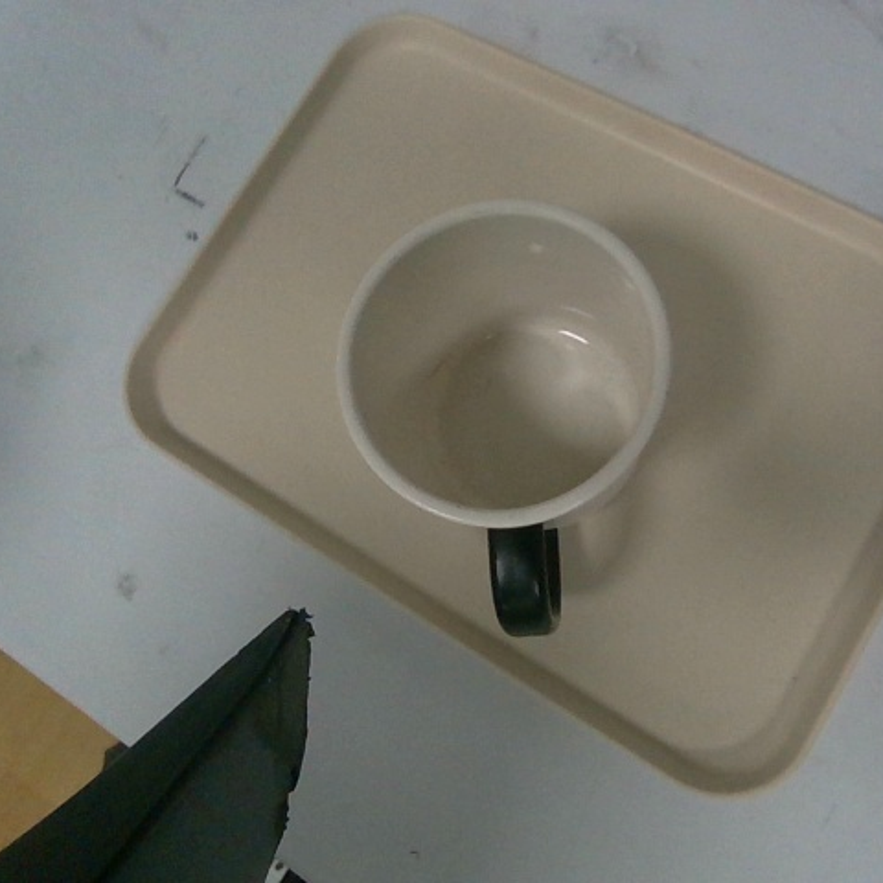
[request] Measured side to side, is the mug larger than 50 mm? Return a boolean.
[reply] True
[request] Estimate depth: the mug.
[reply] It's roughly 303 mm from the lens.
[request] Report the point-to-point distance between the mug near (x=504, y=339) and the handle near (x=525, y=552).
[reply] Around 119 mm, point to point.
